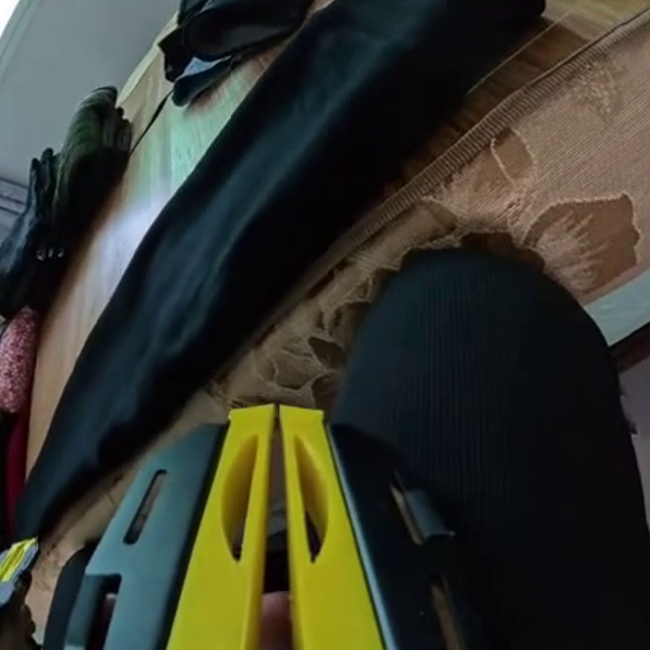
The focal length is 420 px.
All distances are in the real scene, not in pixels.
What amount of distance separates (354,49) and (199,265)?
0.266 m

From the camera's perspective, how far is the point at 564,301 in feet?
0.763

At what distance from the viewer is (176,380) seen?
0.385 meters

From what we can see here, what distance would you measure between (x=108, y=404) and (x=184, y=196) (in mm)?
294

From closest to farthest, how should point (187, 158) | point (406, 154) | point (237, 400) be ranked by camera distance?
1. point (406, 154)
2. point (237, 400)
3. point (187, 158)

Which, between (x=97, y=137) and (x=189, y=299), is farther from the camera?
(x=97, y=137)

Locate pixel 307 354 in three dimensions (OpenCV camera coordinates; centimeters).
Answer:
(-1.5, 2.5, 37.1)

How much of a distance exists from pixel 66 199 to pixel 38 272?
0.302 meters

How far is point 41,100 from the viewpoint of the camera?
2269mm

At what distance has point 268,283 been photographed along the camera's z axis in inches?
13.60

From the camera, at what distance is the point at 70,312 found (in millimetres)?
985

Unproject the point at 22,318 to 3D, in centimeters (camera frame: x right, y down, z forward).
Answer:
(-104.9, -7.6, 125.7)

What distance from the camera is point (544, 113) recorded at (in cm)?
25.9

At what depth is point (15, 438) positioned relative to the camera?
3.402ft

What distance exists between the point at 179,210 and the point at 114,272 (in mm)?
339

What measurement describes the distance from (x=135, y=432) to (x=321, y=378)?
211mm

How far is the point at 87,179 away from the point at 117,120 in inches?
11.81

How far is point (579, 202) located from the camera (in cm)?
28.5

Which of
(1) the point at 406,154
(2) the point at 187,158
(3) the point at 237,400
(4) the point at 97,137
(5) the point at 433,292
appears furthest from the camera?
(4) the point at 97,137

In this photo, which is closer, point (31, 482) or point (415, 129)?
point (415, 129)

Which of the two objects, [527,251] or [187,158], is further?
[187,158]

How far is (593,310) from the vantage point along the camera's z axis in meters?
0.355

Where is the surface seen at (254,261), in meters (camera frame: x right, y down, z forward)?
(-0.055, -0.052, 0.339)
